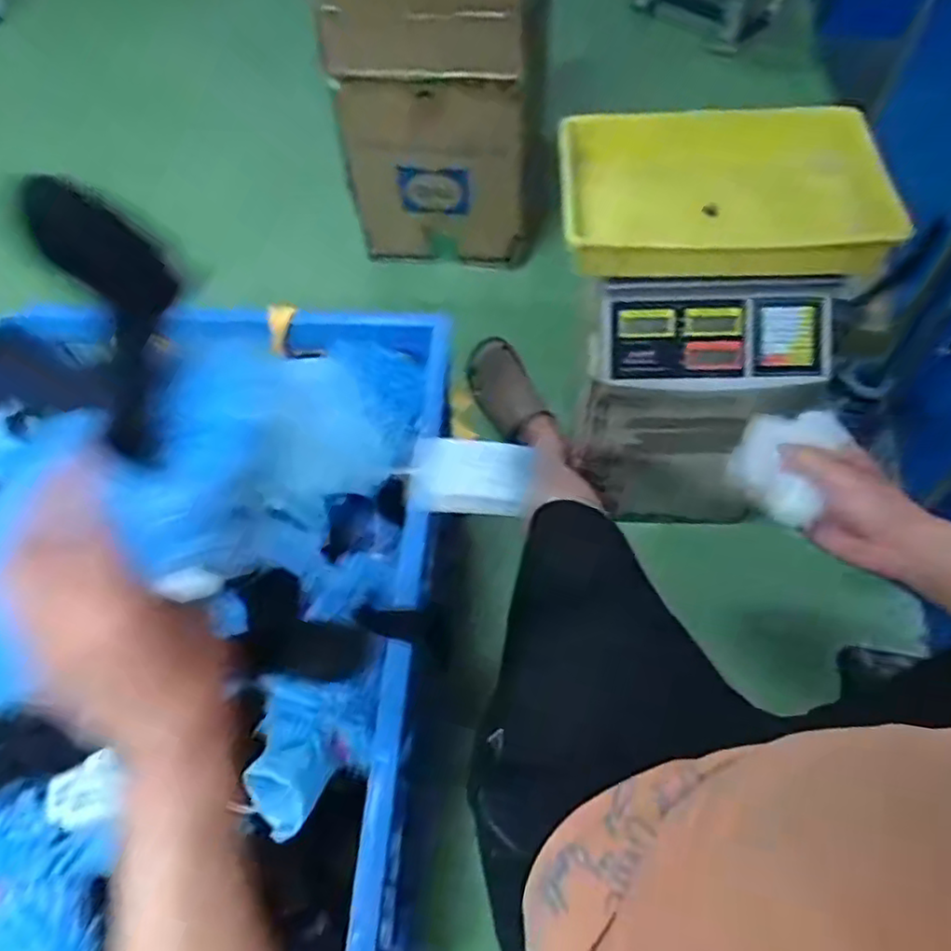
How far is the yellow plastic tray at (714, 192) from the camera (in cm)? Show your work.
Opposite edges: (561, 206), (903, 201)
True size ≈ 40.8 cm
Apparent size = √((903 − 561)² + (206 − 201)²) = 342 px
Focal length ≈ 650 px
Depth = focal length × true size / apparent size = 650 × 40.8 / 342 = 77.5 cm
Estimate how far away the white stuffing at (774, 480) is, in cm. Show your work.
Opposite edges: (828, 410), (772, 520)
True size ≈ 10.1 cm
Apparent size = √((828 − 772)² + (520 − 410)²) = 123 px
Depth = focal length × true size / apparent size = 650 × 10.1 / 123 = 53.4 cm
